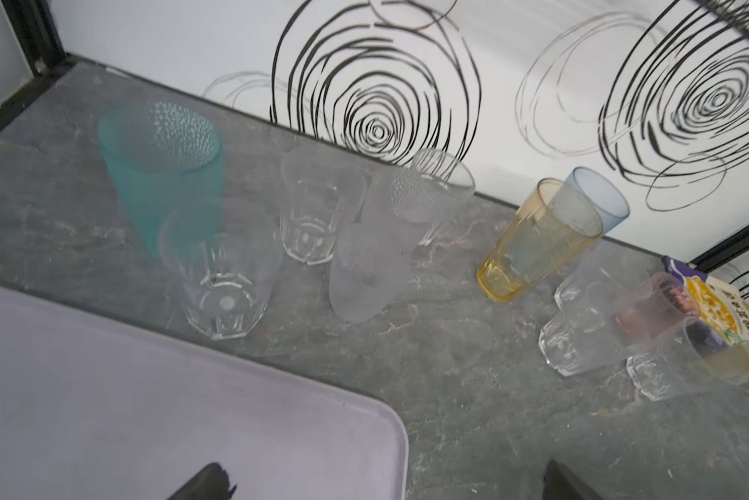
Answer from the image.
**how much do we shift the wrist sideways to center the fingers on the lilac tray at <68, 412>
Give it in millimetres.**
Looks like 222 mm left.

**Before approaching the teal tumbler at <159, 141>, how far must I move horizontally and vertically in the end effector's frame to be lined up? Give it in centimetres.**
Aligning the claw with the teal tumbler at <159, 141> in the gripper frame takes 17.9 cm left and 6.1 cm up.

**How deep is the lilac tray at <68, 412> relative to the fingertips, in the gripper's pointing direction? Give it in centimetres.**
Close to 11.7 cm.

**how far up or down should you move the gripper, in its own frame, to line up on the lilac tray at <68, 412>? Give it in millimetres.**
The gripper's vertical error to the lilac tray at <68, 412>, expressed in its own frame, is 95 mm down.

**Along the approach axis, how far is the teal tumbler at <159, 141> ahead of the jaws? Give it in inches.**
Estimated 9.1 in.

